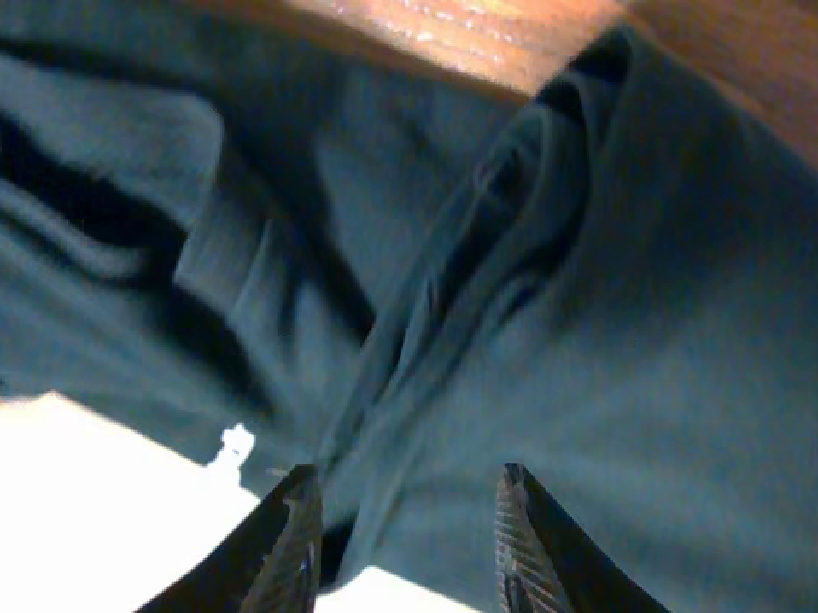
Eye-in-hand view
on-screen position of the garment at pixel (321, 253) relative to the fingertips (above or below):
above
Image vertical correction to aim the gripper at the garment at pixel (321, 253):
up
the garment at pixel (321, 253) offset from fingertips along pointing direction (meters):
0.092
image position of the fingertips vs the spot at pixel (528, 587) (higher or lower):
higher
